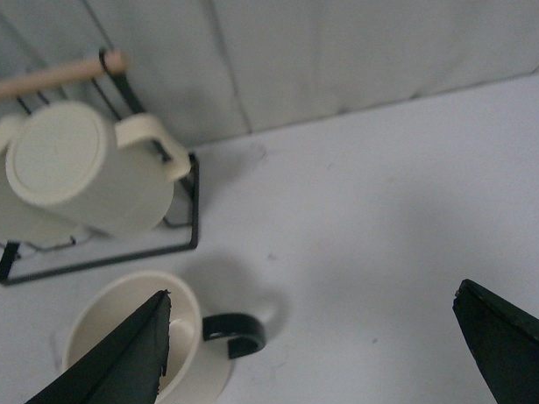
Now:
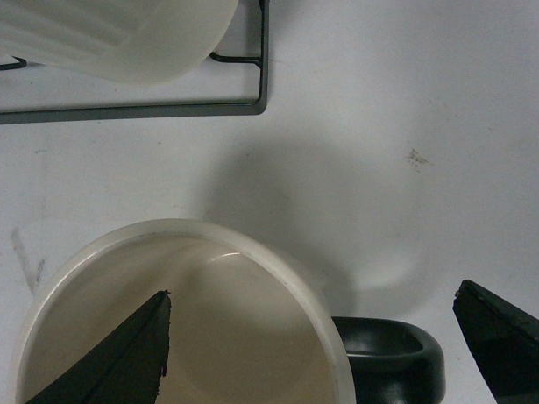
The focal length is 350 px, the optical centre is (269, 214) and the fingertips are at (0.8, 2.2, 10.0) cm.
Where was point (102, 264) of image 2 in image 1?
[115, 294]
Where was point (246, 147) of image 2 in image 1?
[187, 267]
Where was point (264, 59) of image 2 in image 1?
[194, 222]
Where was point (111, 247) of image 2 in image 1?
[121, 283]
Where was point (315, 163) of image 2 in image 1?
[222, 269]
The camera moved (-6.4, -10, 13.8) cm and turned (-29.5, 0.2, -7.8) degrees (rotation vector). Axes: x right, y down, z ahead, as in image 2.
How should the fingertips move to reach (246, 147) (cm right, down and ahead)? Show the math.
Match in image 1: (187, 267)
Lens distortion: small
Without the rotation = (187, 267) rotated by (29.5, -0.2, 7.8) degrees = (186, 68)
Disparity in y = 68 - 147 = -79 px
Pixels from centre = 68 - 214 = -146 px
Depth = (focal length * move down - pixels from centre * move ahead) / disparity = (350 * (-10) - (-146) * 13.8) / (-79) = (-3500 - (-2014.8)) / (-79) = -1485.2 / (-79) = 18.8 cm
Right of the camera = (x - centre x) * depth / focal length = (246 - 269) * 18.8 / 350 = -1.2 cm
Down from the camera = (y - centre y) * depth / focal length = (147 - 214) * 18.8 / 350 = -3.6 cm
From the fingertips = (right, down, depth) - fingertips = (-1.2, -3.6, 18.8) - (0.8, 2.2, 10.0) = (-2.0, -5.8, 8.8) cm
Between the fingers? no
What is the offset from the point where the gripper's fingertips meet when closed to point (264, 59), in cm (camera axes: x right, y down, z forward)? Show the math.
Match in image 1: (194, 222)
Lens distortion: small
Without the rotation = (194, 222) rotated by (29.5, -0.2, 7.8) degrees = (195, 14)
Disparity in x = 195 - 264 = -69 px
Pixels from centre = 195 - 269 = -74 px
Depth = (focal length * move right - pixels from centre * move ahead) / disparity = (350 * (-6.4) - (-74) * 13.8) / (-69) = (-2240 - (-1021.2)) / (-69) = -1218.8 / (-69) = 17.7 cm
Right of the camera = (x - centre x) * depth / focal length = (264 - 269) * 17.7 / 350 = -0.3 cm
Down from the camera = (y - centre y) * depth / focal length = (59 - 214) * 17.7 / 350 = -7.8 cm
From the fingertips = (right, down, depth) - fingertips = (-0.3, -7.8, 17.7) - (0.8, 2.2, 10.0) = (-1.1, -10.0, 7.7) cm
Between the fingers? no
